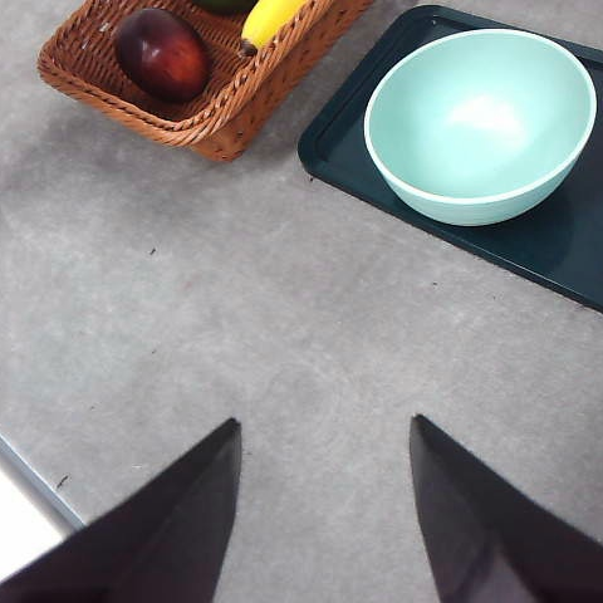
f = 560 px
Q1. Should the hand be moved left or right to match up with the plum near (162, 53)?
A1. Left

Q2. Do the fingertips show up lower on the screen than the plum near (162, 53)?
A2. Yes

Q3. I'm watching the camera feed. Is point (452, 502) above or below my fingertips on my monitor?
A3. Below

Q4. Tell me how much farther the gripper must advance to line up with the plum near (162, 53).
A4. 0.331 meters

